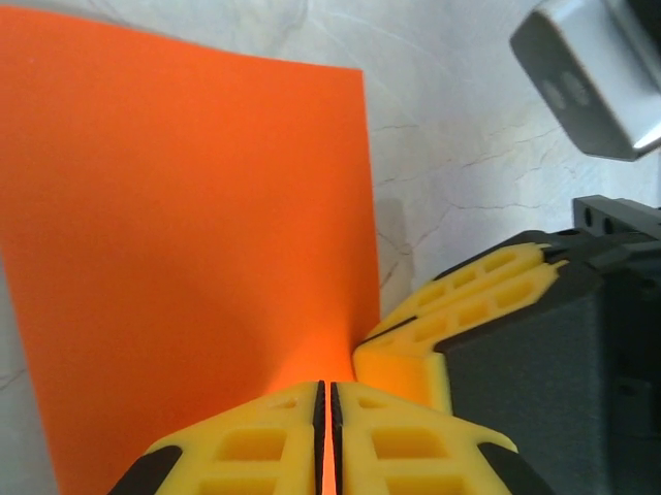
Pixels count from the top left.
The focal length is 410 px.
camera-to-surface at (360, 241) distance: 0.127 m
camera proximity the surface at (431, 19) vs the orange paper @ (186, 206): the orange paper @ (186, 206)
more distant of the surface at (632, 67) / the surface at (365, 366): the surface at (365, 366)
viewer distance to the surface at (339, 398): 0.079 m
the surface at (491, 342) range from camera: 0.090 m
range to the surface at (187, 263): 0.090 m
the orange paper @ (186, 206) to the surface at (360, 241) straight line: 0.057 m
